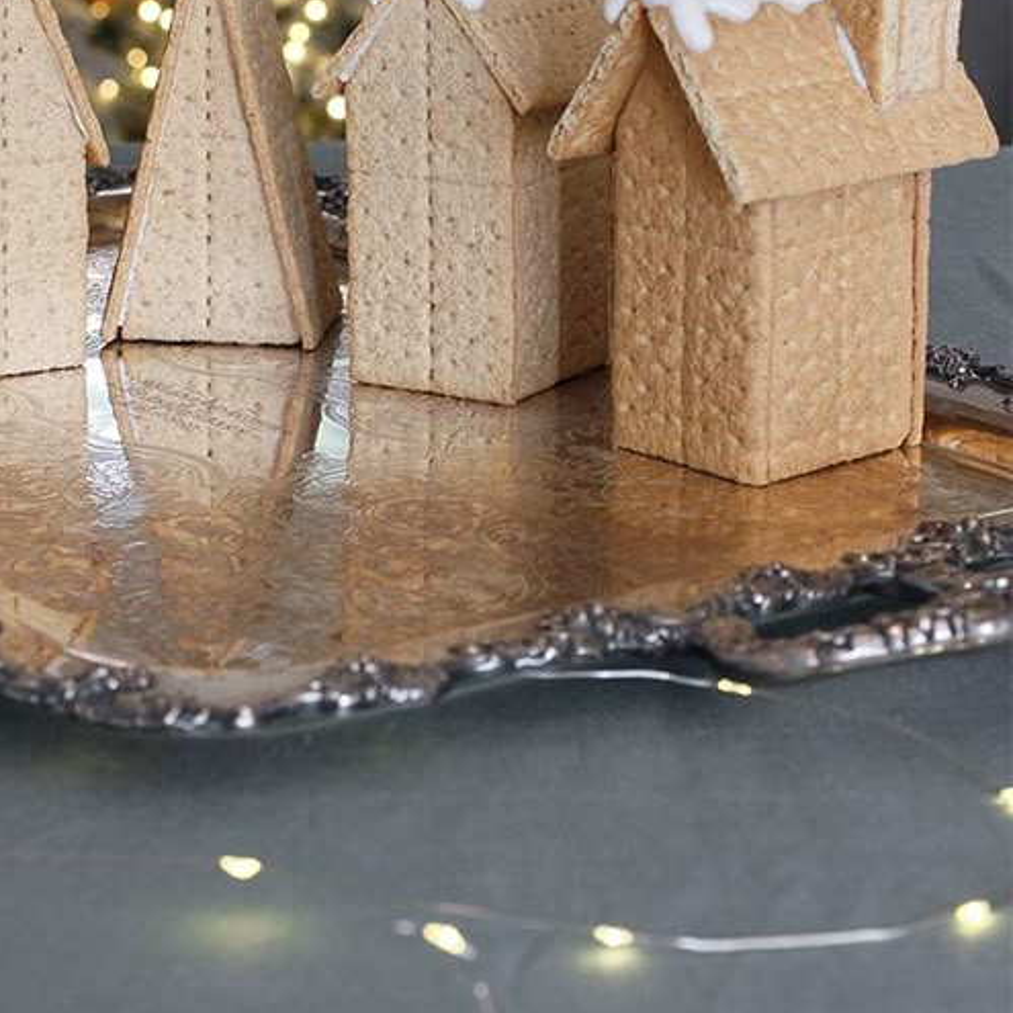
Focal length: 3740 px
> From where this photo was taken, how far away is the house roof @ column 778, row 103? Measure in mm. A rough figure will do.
about 950 mm
